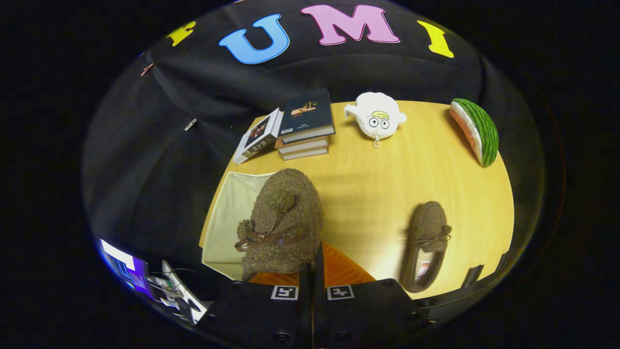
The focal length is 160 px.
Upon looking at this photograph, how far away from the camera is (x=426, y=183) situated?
0.35 meters

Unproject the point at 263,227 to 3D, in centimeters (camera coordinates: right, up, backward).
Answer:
(-4.1, -4.3, -11.8)

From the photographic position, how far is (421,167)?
14.73 inches

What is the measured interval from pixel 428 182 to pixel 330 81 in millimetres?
658

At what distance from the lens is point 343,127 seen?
0.56 meters

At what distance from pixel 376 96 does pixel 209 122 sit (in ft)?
3.44

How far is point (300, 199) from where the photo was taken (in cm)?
13.9

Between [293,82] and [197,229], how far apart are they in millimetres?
1131

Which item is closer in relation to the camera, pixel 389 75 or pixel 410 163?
pixel 410 163

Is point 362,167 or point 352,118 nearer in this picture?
point 362,167

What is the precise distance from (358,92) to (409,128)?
0.37 m

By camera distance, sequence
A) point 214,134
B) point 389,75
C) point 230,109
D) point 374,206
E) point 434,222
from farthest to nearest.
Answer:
point 214,134 > point 230,109 > point 389,75 > point 374,206 > point 434,222

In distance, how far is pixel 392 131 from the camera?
422 mm

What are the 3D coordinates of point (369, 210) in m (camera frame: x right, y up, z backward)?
(0.137, -0.085, -0.374)

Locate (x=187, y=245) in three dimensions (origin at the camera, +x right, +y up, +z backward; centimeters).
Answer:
(-79.5, -46.1, -67.1)

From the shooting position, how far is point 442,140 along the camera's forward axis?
0.39 m

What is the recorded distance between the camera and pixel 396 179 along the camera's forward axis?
387mm

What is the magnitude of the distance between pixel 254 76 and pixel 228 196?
2.331 ft

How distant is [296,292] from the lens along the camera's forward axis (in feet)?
0.20

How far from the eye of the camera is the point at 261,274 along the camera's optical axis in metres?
0.08

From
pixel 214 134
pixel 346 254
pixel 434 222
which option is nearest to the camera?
pixel 434 222

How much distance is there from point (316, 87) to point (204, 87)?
677mm

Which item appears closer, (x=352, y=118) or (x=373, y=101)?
(x=373, y=101)
